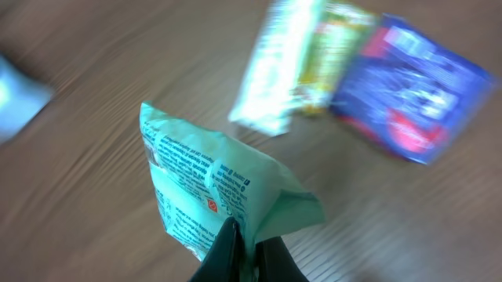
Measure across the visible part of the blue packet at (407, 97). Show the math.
Physical size ~ 11.8 cm
Edges: (378, 143), (440, 46)
Size in pixels = sqrt((440 - 378)**2 + (143 - 46)**2) = 115 px
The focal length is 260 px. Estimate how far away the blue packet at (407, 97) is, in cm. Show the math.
Distance from the camera = focal length * physical size / size in pixels = 260 * 11.8 / 115 = 26.7 cm
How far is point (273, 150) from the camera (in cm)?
34.6
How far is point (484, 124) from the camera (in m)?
0.309
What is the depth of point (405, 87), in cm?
26.6
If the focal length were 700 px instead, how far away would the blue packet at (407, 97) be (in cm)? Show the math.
Distance from the camera = focal length * physical size / size in pixels = 700 * 11.8 / 115 = 71.8 cm
